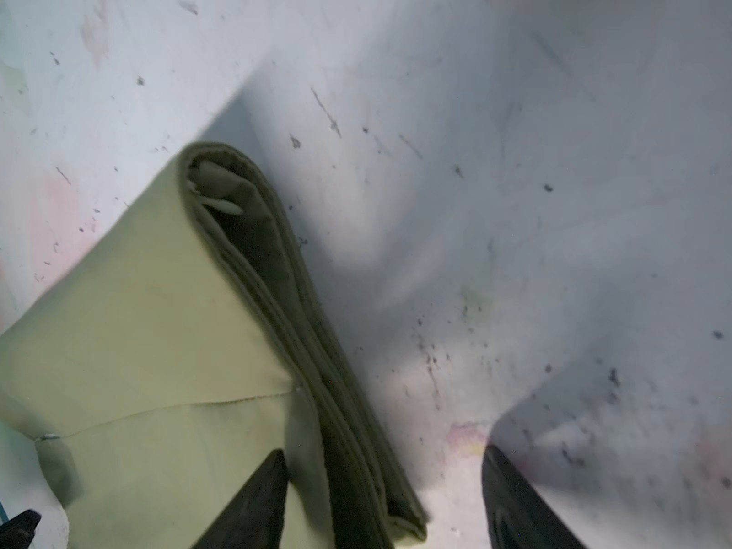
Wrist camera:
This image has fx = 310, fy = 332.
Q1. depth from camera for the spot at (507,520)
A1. 7.3cm

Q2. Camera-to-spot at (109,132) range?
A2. 16.2cm

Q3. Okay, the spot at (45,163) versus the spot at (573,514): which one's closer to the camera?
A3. the spot at (573,514)

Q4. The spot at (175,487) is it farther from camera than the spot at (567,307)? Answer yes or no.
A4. yes

